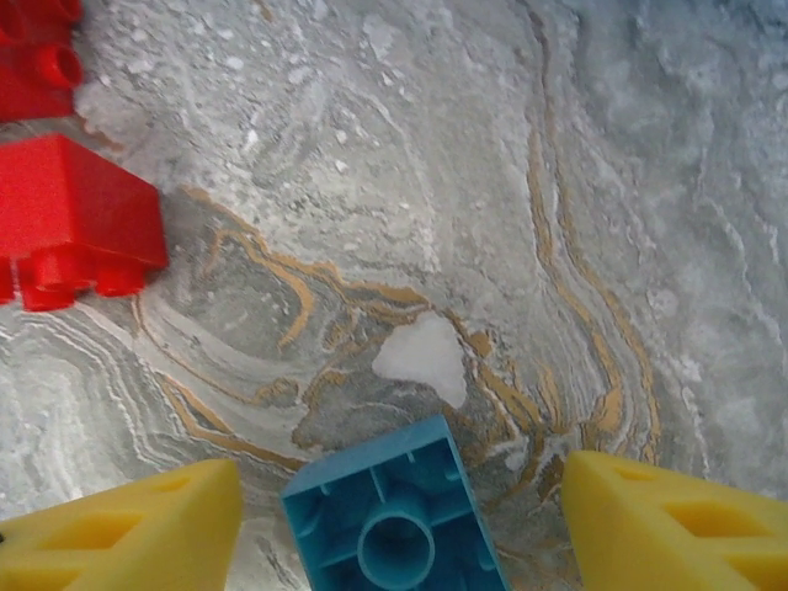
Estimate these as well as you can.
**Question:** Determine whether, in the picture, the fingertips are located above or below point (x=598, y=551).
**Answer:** Above.

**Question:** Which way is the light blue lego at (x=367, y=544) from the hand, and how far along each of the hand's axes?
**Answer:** Left by 6 millimeters, then down by 5 millimeters, then back by 11 millimeters.

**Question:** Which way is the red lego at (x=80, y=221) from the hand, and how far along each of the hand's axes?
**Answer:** Left by 55 millimeters, then up by 49 millimeters, then forward by 10 millimeters.

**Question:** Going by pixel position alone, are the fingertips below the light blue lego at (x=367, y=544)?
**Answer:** No.

